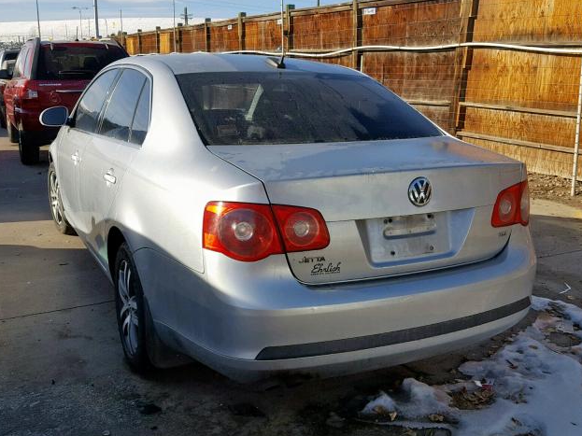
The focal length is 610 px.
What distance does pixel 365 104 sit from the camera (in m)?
3.47

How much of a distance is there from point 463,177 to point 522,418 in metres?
1.15

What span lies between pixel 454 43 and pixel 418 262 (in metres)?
7.73

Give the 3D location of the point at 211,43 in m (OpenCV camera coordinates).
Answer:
(-2.39, -5.26, 18.48)

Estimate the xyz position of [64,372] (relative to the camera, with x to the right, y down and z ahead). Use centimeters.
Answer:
(-121, 83, 328)

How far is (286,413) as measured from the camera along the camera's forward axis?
2.90 metres

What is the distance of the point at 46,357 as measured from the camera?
3445 millimetres

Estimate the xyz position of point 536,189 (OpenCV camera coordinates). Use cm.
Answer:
(315, -36, 789)

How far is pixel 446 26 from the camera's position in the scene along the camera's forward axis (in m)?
9.63

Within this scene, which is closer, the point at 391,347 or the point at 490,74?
the point at 391,347

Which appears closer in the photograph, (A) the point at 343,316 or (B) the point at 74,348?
(A) the point at 343,316

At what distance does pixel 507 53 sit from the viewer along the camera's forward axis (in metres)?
8.53

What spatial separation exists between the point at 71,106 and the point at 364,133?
7167 mm

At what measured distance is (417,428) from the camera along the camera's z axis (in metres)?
2.74

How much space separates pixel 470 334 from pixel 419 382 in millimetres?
556

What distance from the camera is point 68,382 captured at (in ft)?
10.4

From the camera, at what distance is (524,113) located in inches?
331

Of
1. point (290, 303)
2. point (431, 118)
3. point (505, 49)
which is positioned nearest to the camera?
point (290, 303)

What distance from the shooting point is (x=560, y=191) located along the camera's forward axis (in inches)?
305

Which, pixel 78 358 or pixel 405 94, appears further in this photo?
pixel 405 94

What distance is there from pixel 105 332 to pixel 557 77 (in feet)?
21.8

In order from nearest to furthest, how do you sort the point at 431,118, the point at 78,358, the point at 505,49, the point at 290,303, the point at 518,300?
the point at 290,303 → the point at 518,300 → the point at 78,358 → the point at 505,49 → the point at 431,118

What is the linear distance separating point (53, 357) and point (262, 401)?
128 centimetres
